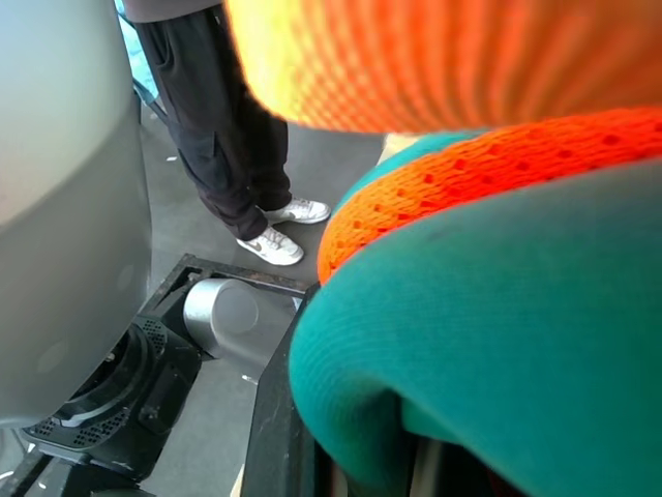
Prompt: Depth reading at the spot at (222, 148)? I need it in m. Tell me briefly.
Response: The spot at (222, 148) is at a depth of 0.860 meters.

Prompt: Is it the spot at (546, 154) or the spot at (214, 167) that's farther from the camera? Answer in a sentence.
Response: Of the two, the spot at (546, 154) and the spot at (214, 167), the farther is the spot at (214, 167).

Prompt: Of the spot at (78, 380) and the spot at (227, 302), which has the smaller depth? Answer in a sentence.
Response: Of the spot at (78, 380) and the spot at (227, 302), the lower depth value goes to the spot at (78, 380).

Prompt: delta depth the spot at (428, 176) vs the spot at (551, 351)? I need it in m. Answer in a sentence.
Response: The distance from the camera to the spot at (428, 176) exceeds that to the spot at (551, 351) by 0.023 meters.

